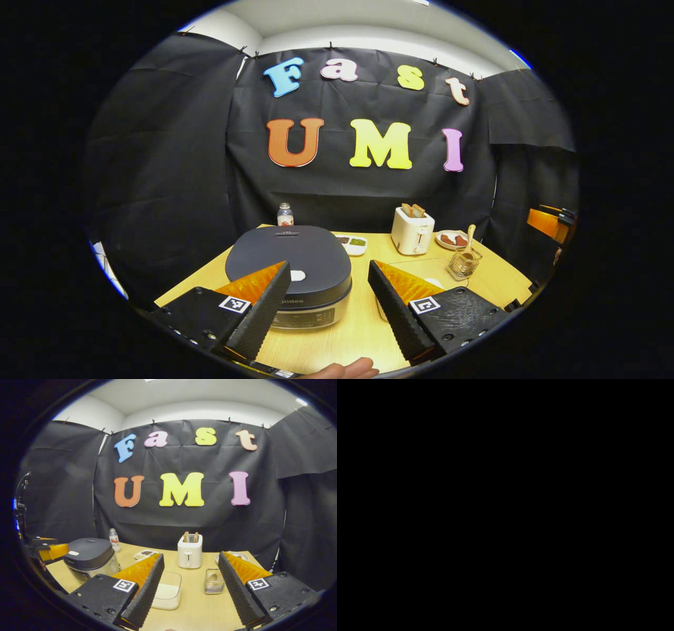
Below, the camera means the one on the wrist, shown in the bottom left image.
Checking: how far is the chopstick holder @ <214, 582> from my camera right now? Measure in cm. Digits only. -> 30.5
What is the Euclidean distance between the spot at <156, 444> and the chopstick holder @ <214, 582>? Measure in cm. Digits only. -> 117.8
depth from camera for the spot at <110, 553>
Measure in cm. Digits only. -> 40.2
the spot at <258, 531> vs the spot at <184, 544>, which is further away -> spot at <258, 531>
Is the spot at <137, 432> less than 50 cm out from the lens? (yes/no) -> No
Which sits in front relative to the camera, the spot at <193, 556> or the spot at <164, 482>? -> spot at <193, 556>
What's the distance from my viewpoint to the spot at <156, 444>? Measure in cm. Digits only. -> 95.7
How long would a straight line from the spot at <110, 553> to the spot at <193, 556> be? Measure in cm. Digits only. -> 37.9
